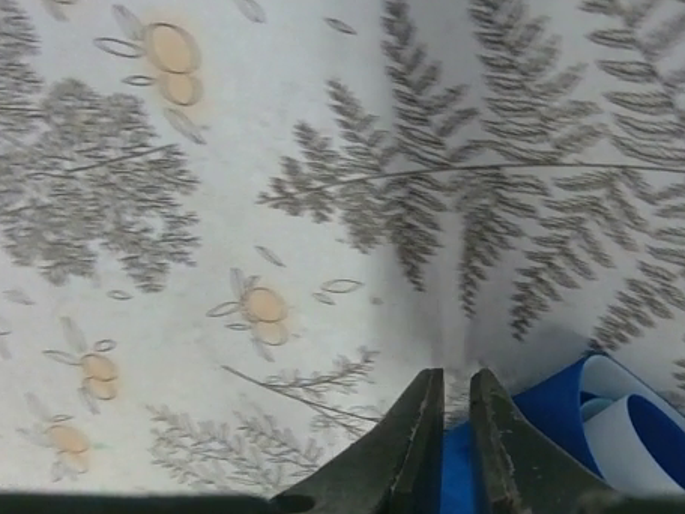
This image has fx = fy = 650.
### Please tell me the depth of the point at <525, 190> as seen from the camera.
Approx. 126 mm

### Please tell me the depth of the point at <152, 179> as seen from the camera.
Approx. 158 mm

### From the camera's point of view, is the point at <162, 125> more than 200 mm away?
Nope

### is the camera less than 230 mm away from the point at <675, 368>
Yep

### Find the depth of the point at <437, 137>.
Approx. 129 mm

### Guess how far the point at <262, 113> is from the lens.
Approx. 140 mm

